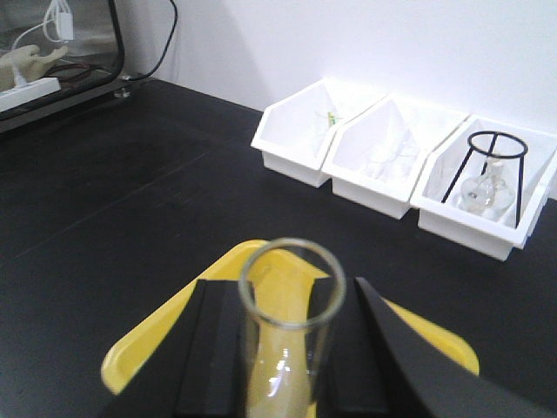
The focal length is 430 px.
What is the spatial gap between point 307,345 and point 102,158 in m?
0.925

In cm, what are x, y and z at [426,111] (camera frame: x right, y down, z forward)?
(27.9, -15.7, 82.1)

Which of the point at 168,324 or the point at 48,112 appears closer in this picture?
the point at 168,324

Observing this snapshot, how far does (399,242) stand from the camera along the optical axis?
0.668 meters

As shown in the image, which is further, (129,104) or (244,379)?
(129,104)

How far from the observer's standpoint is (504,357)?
0.499 meters

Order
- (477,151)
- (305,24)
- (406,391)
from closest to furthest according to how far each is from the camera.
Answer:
(406,391)
(477,151)
(305,24)

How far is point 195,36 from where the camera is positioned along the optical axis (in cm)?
113.1

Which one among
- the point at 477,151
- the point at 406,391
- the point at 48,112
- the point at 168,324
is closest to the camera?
the point at 406,391

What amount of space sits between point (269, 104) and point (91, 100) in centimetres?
47.4

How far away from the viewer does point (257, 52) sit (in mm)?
1027

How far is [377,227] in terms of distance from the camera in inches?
27.46

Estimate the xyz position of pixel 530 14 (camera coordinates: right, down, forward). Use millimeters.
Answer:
(378, -271, 653)

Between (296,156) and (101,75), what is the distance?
0.654 meters

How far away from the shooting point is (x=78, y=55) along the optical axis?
3.495 ft

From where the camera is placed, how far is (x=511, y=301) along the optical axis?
0.567 metres

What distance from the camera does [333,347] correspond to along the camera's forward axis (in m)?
0.089

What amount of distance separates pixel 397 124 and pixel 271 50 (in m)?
0.344

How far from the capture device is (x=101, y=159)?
0.915 meters

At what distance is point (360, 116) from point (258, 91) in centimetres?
37.5

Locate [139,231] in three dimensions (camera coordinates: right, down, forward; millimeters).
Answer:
(-226, 59, 708)

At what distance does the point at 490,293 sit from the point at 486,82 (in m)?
0.366

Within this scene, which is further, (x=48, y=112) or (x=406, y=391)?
(x=48, y=112)
